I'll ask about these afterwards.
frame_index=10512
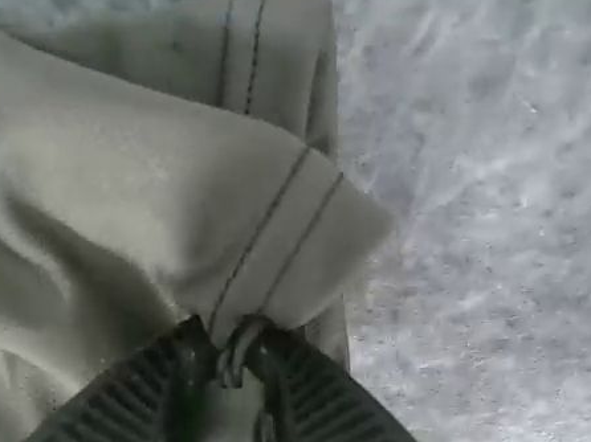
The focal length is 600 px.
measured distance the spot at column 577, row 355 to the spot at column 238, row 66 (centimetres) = 13.9
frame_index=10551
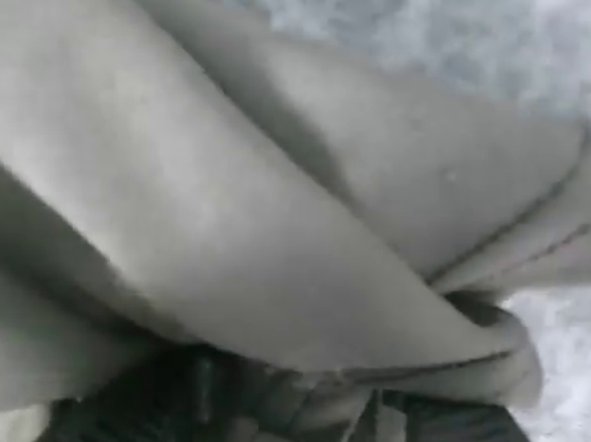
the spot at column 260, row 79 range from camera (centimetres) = 8.2
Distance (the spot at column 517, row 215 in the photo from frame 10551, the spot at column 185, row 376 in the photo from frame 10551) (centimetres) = 6.3
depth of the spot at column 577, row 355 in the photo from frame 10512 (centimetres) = 18.9
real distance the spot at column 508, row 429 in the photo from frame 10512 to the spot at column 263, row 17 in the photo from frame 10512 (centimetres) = 16.5
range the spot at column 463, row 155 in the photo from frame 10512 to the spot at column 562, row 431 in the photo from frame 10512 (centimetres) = 12.0
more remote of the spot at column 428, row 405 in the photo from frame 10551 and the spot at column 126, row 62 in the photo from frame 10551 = spot at column 428, row 405 in the photo from frame 10551
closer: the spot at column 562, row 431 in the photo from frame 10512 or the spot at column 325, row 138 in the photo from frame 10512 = spot at column 325, row 138 in the photo from frame 10512
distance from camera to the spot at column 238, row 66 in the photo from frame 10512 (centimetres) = 12.7
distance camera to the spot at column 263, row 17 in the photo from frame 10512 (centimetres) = 12.4
